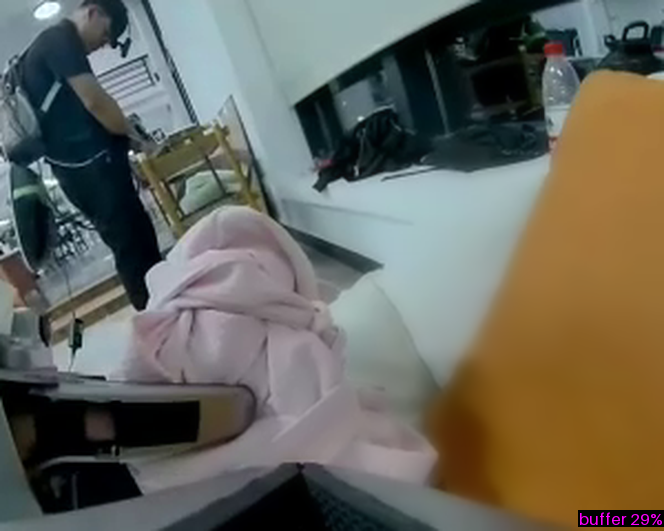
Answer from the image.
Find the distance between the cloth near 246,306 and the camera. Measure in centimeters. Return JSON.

{"result_cm": 19.0}

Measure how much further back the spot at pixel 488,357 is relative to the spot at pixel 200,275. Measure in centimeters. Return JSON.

{"result_cm": 6.5}

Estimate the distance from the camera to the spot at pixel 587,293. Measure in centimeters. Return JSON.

{"result_cm": 16.9}

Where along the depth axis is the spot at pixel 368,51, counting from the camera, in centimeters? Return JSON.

{"result_cm": 95.3}

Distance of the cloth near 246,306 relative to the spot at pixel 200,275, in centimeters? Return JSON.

{"result_cm": 3.5}

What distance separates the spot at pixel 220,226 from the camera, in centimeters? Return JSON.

{"result_cm": 22.8}

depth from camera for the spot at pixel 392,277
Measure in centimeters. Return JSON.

{"result_cm": 42.8}

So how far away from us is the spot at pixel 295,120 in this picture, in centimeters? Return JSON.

{"result_cm": 175.1}

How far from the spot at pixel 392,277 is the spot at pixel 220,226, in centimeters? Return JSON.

{"result_cm": 25.8}

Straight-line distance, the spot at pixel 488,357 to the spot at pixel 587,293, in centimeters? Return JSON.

{"result_cm": 10.9}

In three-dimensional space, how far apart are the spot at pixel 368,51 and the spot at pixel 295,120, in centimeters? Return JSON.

{"result_cm": 86.5}

